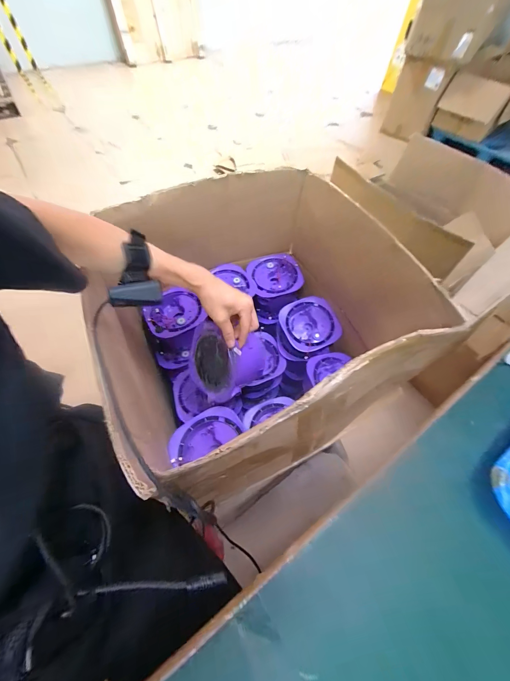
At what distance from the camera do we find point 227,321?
0.436 m

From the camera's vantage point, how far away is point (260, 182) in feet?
1.789

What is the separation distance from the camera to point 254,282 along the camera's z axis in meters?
0.683

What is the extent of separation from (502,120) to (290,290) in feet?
7.917

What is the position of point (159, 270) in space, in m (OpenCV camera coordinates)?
(-0.142, -0.103, 0.392)

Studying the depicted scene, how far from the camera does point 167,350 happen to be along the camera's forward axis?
2.235 feet

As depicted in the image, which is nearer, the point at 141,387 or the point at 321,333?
the point at 141,387

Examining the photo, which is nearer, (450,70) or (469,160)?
(469,160)

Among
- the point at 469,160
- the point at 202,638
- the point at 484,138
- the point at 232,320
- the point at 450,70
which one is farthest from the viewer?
the point at 484,138

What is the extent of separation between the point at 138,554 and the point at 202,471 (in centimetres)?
11.4

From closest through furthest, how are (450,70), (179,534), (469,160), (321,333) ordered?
(179,534), (321,333), (469,160), (450,70)

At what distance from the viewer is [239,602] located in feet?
0.580

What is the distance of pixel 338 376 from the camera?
1.053ft

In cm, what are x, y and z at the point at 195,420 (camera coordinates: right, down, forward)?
(-11.1, 15.0, 50.0)

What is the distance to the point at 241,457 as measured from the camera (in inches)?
13.50

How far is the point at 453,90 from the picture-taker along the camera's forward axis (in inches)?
68.69

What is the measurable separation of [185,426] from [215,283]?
0.271 metres

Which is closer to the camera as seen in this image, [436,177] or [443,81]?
[436,177]

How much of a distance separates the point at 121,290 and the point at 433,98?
2544 millimetres

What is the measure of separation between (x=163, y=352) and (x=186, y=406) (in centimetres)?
15.2

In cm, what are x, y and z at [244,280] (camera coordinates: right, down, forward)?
(-2.8, -15.6, 69.0)

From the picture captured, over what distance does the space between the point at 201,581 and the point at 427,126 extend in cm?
280.4

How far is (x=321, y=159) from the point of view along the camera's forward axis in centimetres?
184.2
